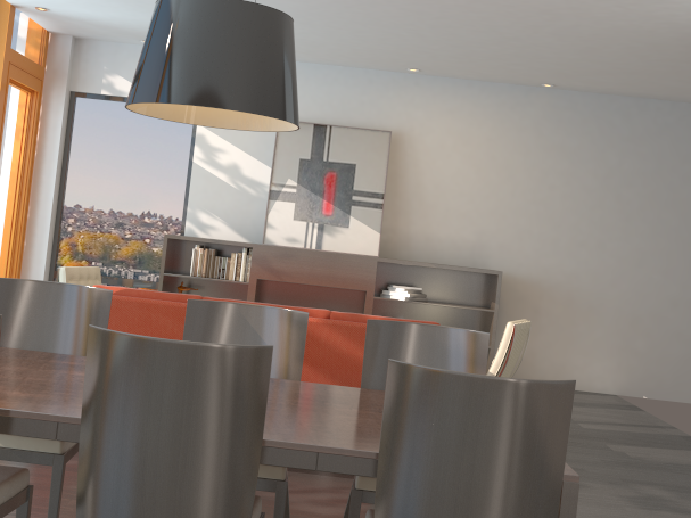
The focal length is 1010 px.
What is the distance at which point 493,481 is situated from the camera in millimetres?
2475

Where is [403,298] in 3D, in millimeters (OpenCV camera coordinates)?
(572, 391, 10031)

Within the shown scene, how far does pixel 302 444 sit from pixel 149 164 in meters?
8.51

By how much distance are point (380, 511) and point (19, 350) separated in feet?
5.97

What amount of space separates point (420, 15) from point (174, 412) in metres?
6.14

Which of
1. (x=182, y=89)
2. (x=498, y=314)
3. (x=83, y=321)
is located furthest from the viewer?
(x=498, y=314)

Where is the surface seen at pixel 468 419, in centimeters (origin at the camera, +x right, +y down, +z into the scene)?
(29, 38, 245)

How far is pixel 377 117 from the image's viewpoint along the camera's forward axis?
10.7 meters

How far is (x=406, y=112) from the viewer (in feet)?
35.2

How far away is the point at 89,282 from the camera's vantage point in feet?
27.6

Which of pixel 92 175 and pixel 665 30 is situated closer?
pixel 665 30

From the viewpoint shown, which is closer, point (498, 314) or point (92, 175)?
point (498, 314)

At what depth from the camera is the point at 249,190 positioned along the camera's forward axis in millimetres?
10724

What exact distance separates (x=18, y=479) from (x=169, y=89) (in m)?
1.22

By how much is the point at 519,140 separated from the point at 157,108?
776 centimetres

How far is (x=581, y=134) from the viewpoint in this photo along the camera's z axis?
10729 millimetres

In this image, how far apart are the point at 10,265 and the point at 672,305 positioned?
6.93m

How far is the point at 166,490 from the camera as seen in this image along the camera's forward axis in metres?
2.49

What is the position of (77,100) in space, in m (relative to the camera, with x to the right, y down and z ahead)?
(-2.89, -1.71, 10.78)

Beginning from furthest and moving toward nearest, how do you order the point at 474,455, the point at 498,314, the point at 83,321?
the point at 498,314 → the point at 83,321 → the point at 474,455

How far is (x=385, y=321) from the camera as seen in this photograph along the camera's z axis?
3970 millimetres

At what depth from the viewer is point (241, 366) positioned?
249 cm
